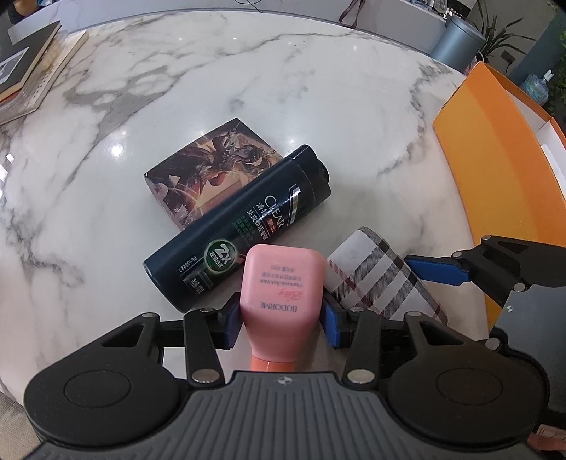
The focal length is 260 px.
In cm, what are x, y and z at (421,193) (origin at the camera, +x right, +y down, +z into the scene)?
(13.1, -4.0, 22.8)

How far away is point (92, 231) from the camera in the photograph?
164 millimetres

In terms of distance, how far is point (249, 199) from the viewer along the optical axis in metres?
0.154

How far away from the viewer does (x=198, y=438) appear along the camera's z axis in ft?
0.129

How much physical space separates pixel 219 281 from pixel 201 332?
6.9cm

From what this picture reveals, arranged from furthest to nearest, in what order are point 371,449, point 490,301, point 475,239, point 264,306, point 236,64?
point 236,64 > point 475,239 > point 490,301 > point 264,306 > point 371,449

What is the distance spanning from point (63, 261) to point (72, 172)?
0.273 feet

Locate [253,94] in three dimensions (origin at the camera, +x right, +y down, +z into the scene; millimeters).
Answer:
(-30, -141, 238)

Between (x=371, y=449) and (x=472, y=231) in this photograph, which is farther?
(x=472, y=231)

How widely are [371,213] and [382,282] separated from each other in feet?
0.214

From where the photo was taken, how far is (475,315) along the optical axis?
0.191m

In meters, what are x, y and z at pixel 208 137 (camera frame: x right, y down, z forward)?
(-0.056, -0.072, 0.182)

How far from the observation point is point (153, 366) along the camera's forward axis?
0.194 ft

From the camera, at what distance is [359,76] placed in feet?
0.933

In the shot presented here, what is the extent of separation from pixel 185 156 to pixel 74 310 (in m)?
0.141

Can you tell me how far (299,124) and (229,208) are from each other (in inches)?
5.03

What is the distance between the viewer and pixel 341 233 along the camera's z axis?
197 millimetres

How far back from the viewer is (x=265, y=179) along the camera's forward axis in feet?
0.527

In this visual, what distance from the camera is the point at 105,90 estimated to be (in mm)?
217

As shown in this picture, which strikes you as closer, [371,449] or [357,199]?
[371,449]

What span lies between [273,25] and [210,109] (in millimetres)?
227

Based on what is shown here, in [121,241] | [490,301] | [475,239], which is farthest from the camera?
[475,239]

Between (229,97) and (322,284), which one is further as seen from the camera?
(229,97)
